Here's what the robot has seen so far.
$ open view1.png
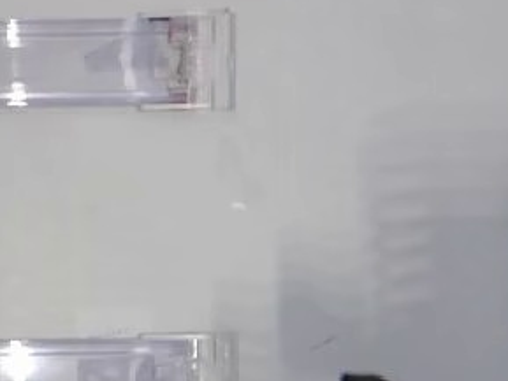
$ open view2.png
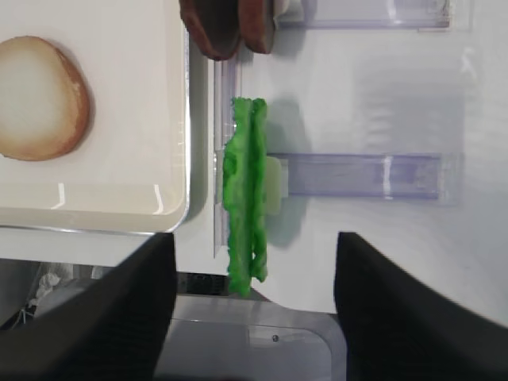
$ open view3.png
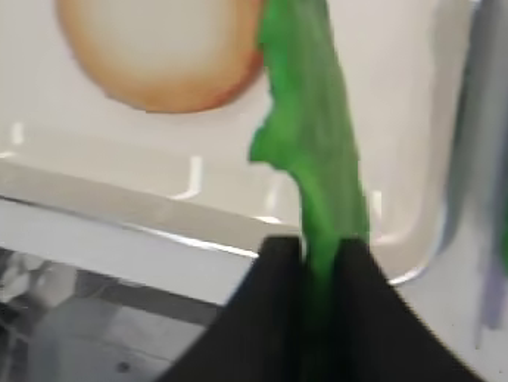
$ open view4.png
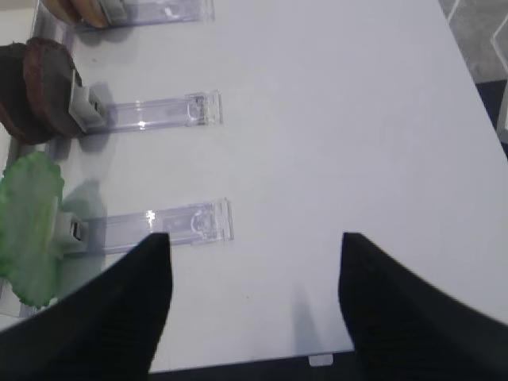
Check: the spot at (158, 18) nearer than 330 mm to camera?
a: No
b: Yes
a: No
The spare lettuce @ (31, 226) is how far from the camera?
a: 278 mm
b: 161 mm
a: 278 mm
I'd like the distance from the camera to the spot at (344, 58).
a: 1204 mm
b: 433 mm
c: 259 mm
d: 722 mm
b: 433 mm
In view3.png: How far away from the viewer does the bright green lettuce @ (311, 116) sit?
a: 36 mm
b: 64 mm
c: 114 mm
c: 114 mm
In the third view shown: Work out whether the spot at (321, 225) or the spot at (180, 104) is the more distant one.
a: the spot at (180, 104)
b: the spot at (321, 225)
a: the spot at (180, 104)
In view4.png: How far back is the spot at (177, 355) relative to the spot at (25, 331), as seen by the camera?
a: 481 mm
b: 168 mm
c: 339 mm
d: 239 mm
d: 239 mm
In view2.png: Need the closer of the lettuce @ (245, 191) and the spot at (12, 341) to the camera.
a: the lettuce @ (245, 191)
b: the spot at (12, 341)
b: the spot at (12, 341)
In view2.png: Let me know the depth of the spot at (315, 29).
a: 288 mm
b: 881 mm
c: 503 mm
a: 288 mm
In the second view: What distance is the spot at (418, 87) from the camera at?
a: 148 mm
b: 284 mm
b: 284 mm
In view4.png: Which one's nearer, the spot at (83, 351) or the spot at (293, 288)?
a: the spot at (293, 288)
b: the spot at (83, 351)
b: the spot at (83, 351)
